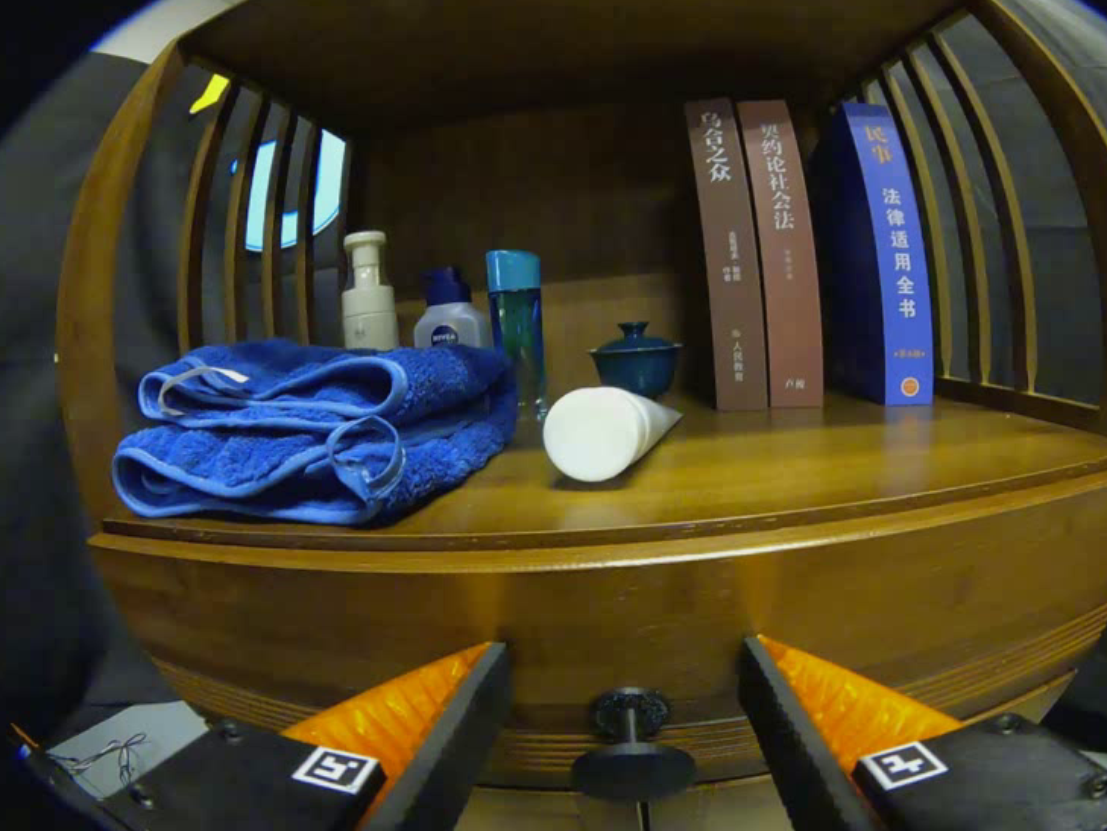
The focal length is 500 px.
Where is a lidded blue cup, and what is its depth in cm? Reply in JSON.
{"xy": [638, 359], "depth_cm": 35.3}
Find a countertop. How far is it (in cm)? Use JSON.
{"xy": [794, 470], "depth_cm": 18.6}
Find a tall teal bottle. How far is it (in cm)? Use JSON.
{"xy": [515, 318], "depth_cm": 33.7}
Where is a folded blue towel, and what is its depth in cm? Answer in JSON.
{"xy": [310, 432], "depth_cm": 15.6}
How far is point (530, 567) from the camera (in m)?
0.131
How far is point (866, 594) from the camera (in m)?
0.133
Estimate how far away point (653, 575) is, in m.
0.129
